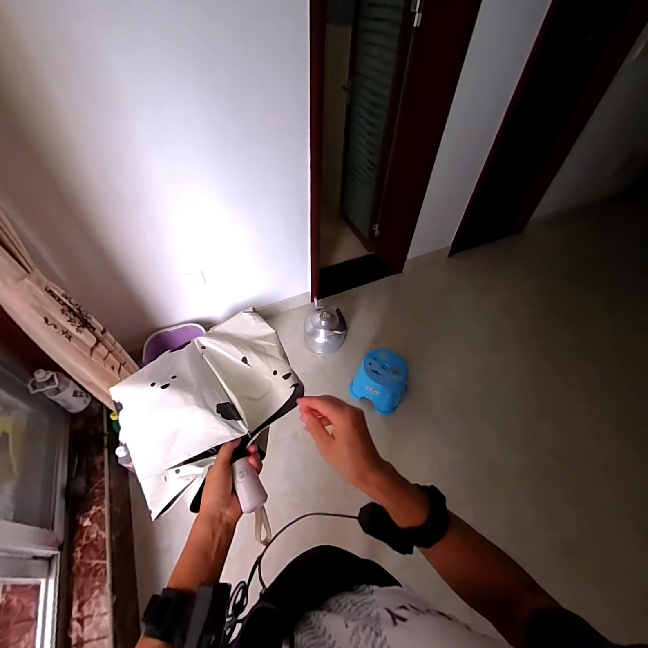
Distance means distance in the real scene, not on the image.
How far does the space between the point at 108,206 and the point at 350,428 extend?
149.8 cm

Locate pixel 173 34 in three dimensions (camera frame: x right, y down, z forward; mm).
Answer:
(-544, -1041, 1042)

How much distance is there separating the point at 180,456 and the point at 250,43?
142.7 cm

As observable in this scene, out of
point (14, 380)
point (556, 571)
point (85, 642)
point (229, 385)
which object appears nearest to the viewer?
point (229, 385)

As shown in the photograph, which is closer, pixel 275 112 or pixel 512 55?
pixel 275 112

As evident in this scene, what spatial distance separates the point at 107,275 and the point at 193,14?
3.563 feet

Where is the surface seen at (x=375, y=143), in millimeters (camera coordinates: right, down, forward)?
(415, -1464, 2341)

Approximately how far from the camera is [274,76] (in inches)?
45.71

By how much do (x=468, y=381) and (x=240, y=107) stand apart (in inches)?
75.09

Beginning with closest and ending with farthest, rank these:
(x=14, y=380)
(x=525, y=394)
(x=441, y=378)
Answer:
(x=14, y=380), (x=525, y=394), (x=441, y=378)

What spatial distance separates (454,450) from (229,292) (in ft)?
5.236

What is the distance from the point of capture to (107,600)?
0.898 m

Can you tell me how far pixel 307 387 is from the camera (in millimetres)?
1616

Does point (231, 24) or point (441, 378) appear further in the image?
point (441, 378)

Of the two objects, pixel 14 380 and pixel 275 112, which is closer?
pixel 14 380

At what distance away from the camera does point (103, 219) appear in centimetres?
127.6

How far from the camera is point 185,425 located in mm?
393

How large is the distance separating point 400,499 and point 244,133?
4.921ft

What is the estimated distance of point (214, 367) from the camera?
447mm

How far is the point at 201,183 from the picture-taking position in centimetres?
136.7

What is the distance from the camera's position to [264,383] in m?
0.436

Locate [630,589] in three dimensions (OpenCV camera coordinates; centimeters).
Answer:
(99.6, 86.4, 94.0)

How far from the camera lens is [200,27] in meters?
1.042
